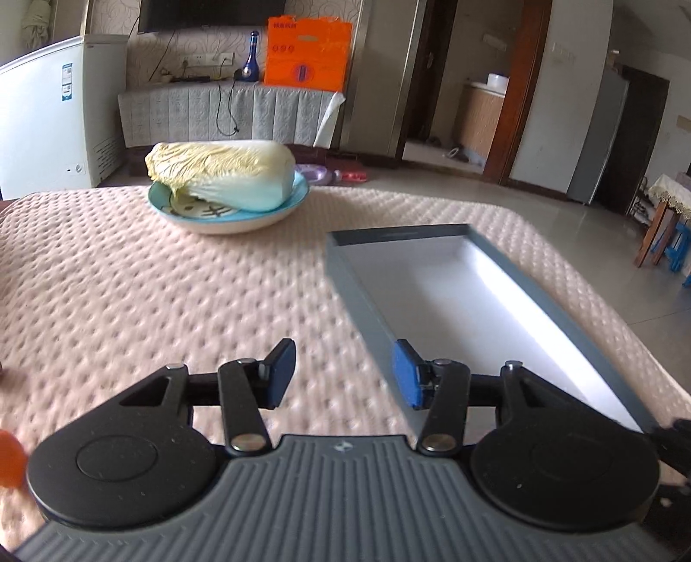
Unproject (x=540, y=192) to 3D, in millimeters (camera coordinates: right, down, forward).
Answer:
(1789, -717, 2494)

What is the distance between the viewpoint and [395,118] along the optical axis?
197.1 cm

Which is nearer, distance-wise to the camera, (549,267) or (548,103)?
(549,267)

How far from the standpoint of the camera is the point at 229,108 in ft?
4.66

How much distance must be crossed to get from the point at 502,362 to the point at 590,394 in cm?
9.6

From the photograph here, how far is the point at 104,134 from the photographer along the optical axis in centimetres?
130.9

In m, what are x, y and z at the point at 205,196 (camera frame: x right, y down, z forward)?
(-0.166, -0.088, 0.353)

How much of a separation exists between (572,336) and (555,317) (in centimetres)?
2.7

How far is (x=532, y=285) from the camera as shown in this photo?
279 millimetres

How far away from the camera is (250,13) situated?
137.8 cm

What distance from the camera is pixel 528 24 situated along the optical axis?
166.0 cm

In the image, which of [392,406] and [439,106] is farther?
[439,106]

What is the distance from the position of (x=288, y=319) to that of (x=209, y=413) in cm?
10.2

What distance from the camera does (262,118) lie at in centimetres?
149.0

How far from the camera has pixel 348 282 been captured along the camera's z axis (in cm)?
26.3

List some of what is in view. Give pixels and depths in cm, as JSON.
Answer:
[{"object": "quilted pink table cover", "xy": [172, 302], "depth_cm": 24.6}, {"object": "pale napa cabbage", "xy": [225, 172], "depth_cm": 33.2}, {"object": "light blue plate", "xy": [240, 221], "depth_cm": 31.5}]

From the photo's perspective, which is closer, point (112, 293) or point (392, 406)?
point (392, 406)

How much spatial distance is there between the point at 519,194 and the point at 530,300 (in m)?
2.58
